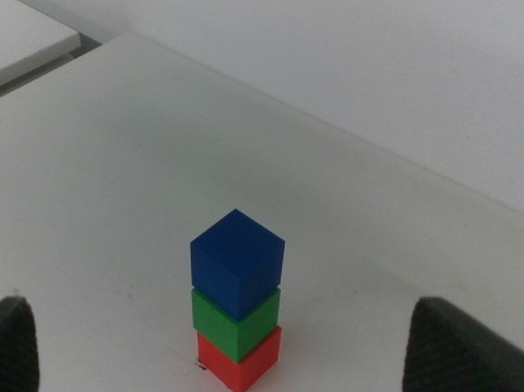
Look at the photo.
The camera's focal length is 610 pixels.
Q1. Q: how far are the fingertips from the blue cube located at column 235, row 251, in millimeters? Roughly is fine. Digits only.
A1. 304

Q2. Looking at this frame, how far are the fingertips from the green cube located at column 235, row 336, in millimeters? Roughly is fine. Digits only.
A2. 340

